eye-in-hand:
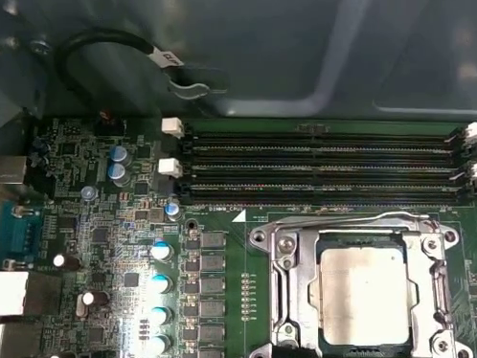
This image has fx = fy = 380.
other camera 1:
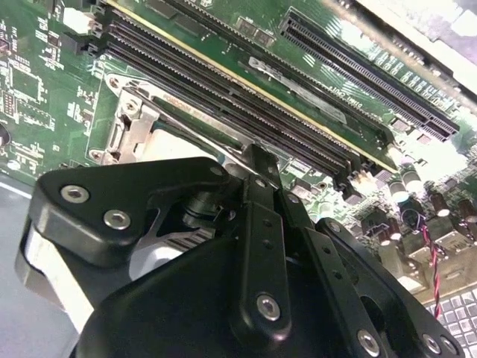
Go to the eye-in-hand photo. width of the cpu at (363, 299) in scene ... 1.8 inches
